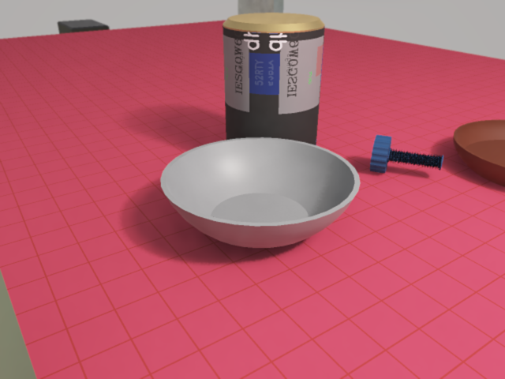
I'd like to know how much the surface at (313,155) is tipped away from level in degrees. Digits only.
67
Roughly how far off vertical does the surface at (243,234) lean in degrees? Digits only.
27
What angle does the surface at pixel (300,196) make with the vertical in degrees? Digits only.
56
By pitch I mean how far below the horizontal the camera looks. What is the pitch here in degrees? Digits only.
28
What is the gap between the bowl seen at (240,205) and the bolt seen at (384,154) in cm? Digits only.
5
